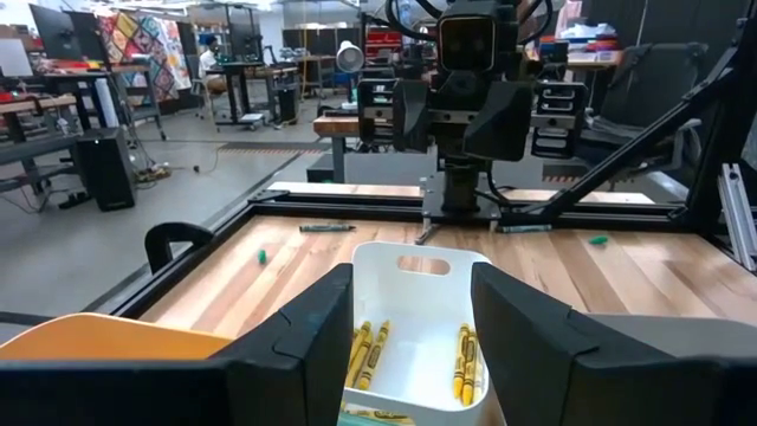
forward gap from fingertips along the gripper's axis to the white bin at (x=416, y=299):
26.8 cm
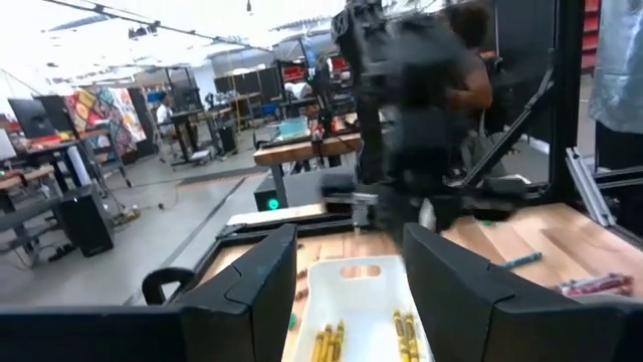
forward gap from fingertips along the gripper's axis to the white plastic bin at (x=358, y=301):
27.8 cm
